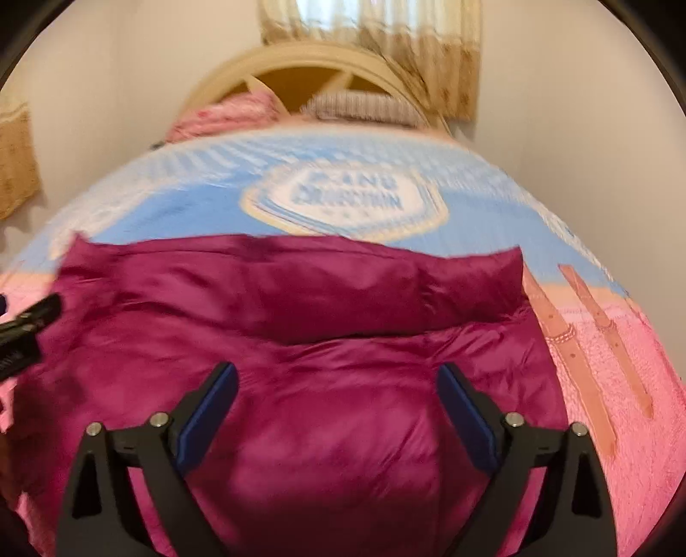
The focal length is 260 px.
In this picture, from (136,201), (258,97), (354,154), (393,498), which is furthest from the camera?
(258,97)

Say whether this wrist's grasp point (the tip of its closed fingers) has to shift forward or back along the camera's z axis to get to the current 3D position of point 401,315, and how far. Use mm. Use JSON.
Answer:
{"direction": "forward", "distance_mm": 28}

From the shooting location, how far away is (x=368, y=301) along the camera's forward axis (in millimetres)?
155

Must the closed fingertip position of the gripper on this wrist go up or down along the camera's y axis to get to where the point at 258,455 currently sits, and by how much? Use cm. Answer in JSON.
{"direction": "down", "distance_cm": 3.8}

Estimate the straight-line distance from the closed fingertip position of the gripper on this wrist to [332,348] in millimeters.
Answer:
24

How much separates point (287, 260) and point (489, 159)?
77.44 inches

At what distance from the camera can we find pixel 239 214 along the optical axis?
0.348 meters

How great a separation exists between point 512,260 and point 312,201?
0.302 m

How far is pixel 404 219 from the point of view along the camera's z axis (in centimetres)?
35.4

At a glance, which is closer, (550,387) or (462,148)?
(550,387)

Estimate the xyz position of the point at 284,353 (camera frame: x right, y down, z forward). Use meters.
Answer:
(-0.030, 0.036, 0.151)

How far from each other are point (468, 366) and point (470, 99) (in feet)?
6.009

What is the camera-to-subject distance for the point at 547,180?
3.766 ft

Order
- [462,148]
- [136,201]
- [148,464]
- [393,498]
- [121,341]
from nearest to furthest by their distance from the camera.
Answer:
[148,464], [393,498], [121,341], [136,201], [462,148]

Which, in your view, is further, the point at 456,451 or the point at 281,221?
the point at 281,221

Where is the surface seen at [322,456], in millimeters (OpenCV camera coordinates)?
(-6, 75, 103)

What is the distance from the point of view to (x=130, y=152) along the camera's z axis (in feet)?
4.696

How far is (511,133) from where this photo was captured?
1.288 m

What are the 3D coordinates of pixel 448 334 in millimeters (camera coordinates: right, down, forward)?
(74, 27, 160)

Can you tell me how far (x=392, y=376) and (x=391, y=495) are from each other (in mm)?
67

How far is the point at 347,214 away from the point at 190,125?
1.246 m

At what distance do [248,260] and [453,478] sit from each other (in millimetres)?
175

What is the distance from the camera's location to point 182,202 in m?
0.382

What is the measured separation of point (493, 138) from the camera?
1.356 metres

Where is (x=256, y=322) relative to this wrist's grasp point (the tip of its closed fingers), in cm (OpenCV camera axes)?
(-5.0, -1.8, 2.7)

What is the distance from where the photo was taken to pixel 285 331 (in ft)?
0.513

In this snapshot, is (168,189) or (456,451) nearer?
(456,451)
